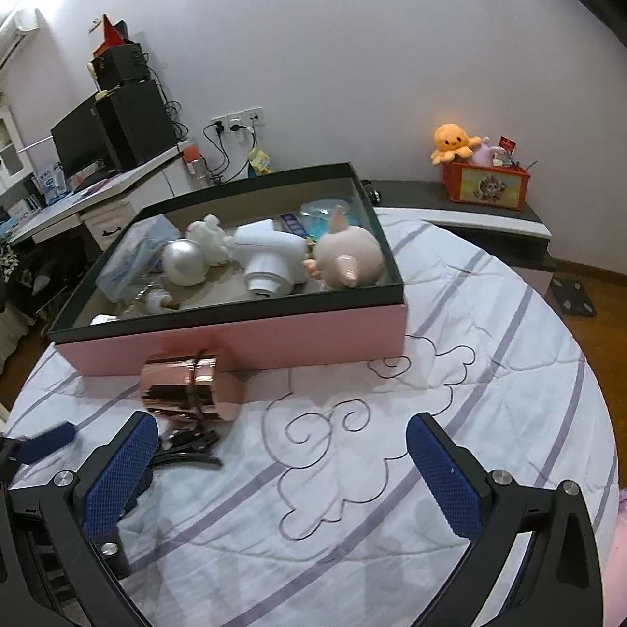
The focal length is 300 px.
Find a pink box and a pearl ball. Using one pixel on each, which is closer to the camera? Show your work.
Pink box: pixel (310, 338), depth ≈ 17.6 cm
Pearl ball: pixel (184, 261), depth ≈ 26.0 cm
Compare the depths: 17.6 < 26.0
Closer to the camera: pink box
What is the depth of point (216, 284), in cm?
27.8
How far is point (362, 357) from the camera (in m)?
0.185
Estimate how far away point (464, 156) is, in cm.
75.2
